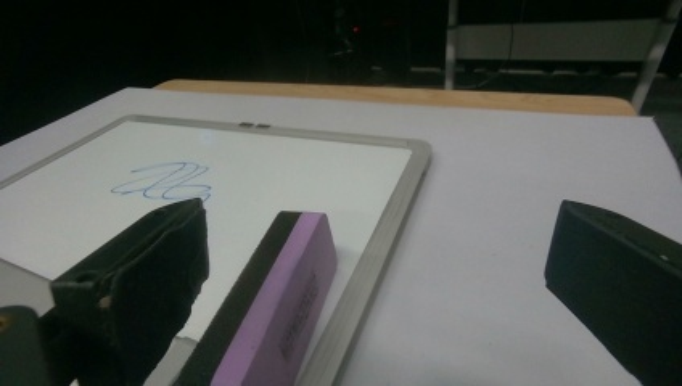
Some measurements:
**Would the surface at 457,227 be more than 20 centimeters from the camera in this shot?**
Yes.

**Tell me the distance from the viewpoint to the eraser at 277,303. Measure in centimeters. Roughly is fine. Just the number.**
16

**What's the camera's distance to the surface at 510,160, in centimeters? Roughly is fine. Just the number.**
31

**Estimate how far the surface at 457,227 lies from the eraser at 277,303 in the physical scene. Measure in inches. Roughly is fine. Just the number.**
6

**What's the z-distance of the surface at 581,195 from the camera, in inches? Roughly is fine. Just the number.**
10

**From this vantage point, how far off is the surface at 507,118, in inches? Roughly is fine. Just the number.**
15

